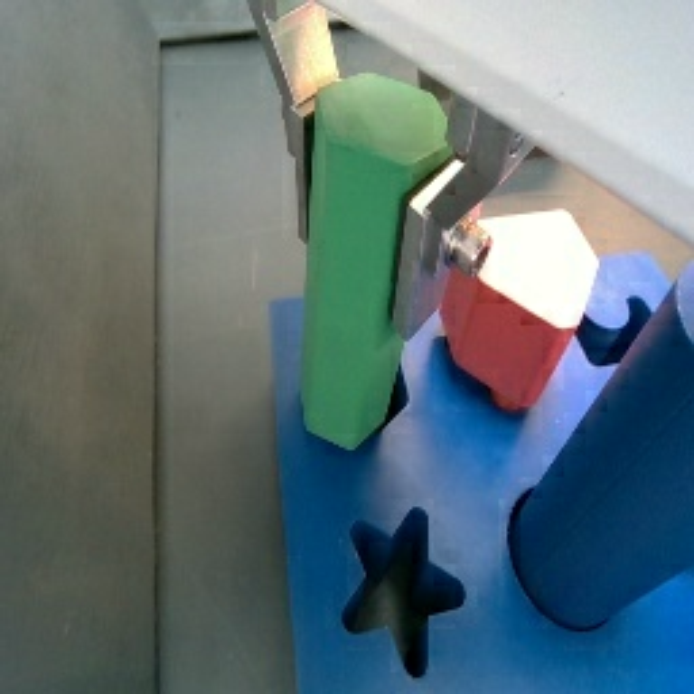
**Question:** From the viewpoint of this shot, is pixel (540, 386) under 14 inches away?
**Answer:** yes

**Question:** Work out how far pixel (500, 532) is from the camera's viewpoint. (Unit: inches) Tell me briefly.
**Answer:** The estimated depth of pixel (500, 532) from the camera is 6.8 inches.

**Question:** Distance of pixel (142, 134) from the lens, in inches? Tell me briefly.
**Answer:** Looking through the camera, pixel (142, 134) is about 14.0 inches away.

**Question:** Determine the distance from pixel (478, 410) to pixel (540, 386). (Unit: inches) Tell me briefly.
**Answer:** Measured point to point, pixel (478, 410) and pixel (540, 386) are 1.2 inches apart.

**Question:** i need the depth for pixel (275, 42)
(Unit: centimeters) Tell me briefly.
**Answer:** Seen from the camera, pixel (275, 42) lies at a depth of 11.9 centimeters.

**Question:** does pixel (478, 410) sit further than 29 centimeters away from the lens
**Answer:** no

